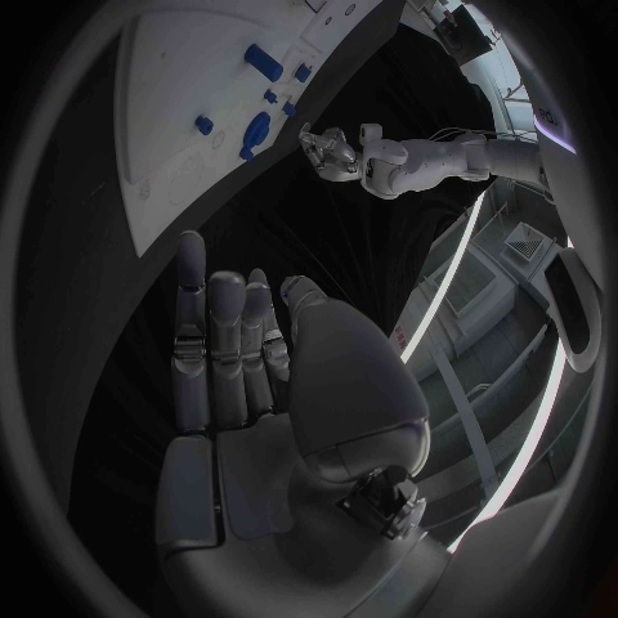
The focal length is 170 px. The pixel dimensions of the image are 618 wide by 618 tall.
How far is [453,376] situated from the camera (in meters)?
1.431

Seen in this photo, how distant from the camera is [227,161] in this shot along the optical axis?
247mm

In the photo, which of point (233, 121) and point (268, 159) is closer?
point (233, 121)

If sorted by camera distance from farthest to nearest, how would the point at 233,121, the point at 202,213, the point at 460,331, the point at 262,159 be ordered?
1. the point at 460,331
2. the point at 262,159
3. the point at 202,213
4. the point at 233,121

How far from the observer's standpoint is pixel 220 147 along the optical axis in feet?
0.645

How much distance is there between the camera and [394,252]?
120.4 centimetres

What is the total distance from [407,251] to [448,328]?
1.154 metres

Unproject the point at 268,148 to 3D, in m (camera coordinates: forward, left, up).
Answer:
(0.400, 0.099, 0.354)

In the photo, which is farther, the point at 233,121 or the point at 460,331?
the point at 460,331

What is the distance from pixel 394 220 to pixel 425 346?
5.043 ft

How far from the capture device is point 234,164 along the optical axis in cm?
28.4

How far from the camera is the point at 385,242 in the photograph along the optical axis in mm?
1140

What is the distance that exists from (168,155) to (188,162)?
0.066 m

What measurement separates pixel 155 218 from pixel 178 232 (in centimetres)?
10.9

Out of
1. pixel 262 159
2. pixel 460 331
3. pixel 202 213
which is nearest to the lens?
pixel 202 213

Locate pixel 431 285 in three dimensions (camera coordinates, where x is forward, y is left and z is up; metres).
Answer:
(2.333, -2.037, 0.297)

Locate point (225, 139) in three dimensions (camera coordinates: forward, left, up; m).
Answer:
(0.193, 0.114, 0.196)

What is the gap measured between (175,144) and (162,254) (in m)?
0.195

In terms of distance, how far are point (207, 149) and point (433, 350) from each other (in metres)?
2.414

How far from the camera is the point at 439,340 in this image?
177.1 cm

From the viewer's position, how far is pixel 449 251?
2.290 meters

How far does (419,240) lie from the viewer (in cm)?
123.4
